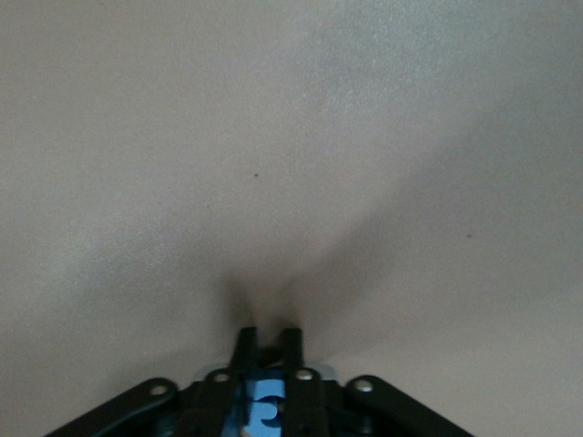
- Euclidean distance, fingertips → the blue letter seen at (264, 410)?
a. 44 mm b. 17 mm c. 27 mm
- c. 27 mm
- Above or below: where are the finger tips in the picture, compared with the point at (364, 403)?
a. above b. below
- a. above
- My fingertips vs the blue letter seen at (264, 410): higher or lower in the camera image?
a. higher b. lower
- a. higher
